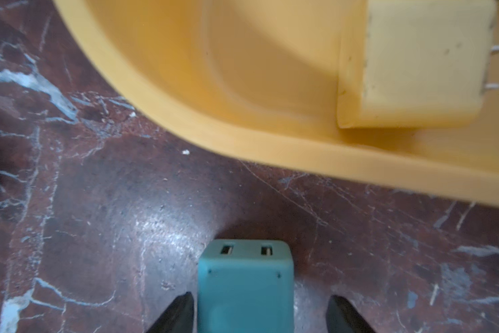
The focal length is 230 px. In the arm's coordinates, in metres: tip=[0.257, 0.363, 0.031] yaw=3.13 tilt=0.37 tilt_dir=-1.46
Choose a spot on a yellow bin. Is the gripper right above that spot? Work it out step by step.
Yellow bin: at (215, 49)
Where the gripper would land: (259, 305)
Error right in the image: about -0.021 m
Error up in the image: about 0.102 m
Image right, in the arm's axes = (cos(yaw), sin(yaw)) = (cos(3.13), sin(3.13)) = (-1.000, 0.012)
Image up, in the arm's axes = (-sin(yaw), cos(yaw)) = (-0.012, -1.000)
Move = error right * image right + error up * image up = -0.021 * (-1.000, 0.012) + 0.102 * (-0.012, -1.000) = (0.020, -0.102) m
New position = tip + move = (0.257, 0.363) + (0.020, -0.102) = (0.277, 0.261) m
Length of the move = sqrt(0.020^2 + (-0.102)^2) = 0.104 m
Lined up (within 0.02 m)? 0.104 >= 0.02, so no
